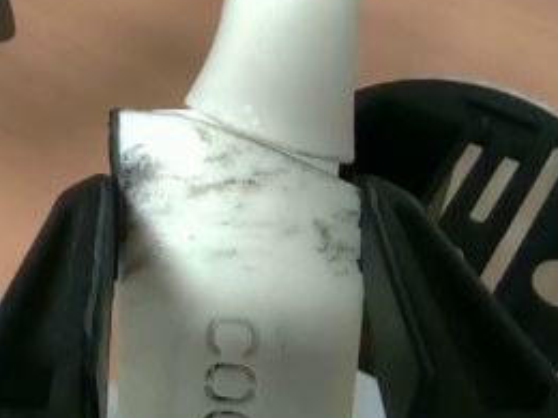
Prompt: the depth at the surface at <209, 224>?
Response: Roughly 13.0 cm.

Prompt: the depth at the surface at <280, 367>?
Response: Roughly 13.2 cm.

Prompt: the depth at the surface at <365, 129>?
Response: Roughly 31.3 cm.

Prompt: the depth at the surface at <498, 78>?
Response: Roughly 58.5 cm.

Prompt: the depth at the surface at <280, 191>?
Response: Roughly 13.2 cm.

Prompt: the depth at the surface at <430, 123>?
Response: Roughly 31.4 cm.

